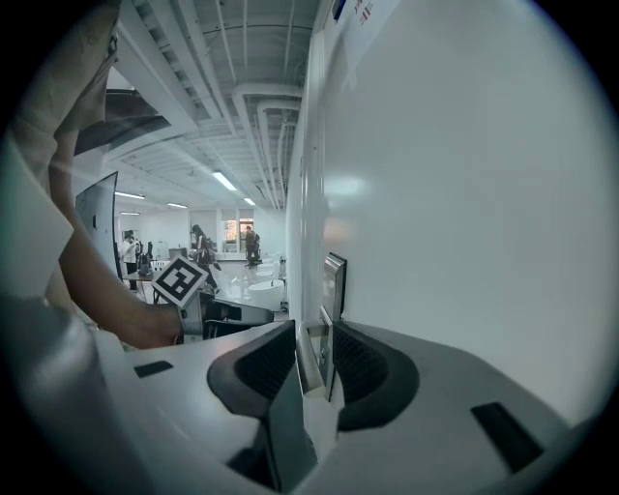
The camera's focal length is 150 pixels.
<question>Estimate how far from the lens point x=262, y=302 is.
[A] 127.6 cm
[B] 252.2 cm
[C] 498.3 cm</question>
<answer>[B] 252.2 cm</answer>
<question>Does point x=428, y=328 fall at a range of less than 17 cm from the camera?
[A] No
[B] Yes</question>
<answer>[B] Yes</answer>
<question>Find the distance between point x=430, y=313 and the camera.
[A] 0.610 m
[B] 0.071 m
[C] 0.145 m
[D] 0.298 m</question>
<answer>[B] 0.071 m</answer>
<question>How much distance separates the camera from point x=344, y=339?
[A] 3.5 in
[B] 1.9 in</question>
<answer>[A] 3.5 in</answer>
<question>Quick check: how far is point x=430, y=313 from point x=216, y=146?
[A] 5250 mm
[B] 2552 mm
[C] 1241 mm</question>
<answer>[B] 2552 mm</answer>
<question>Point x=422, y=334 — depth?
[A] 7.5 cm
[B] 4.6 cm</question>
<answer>[A] 7.5 cm</answer>
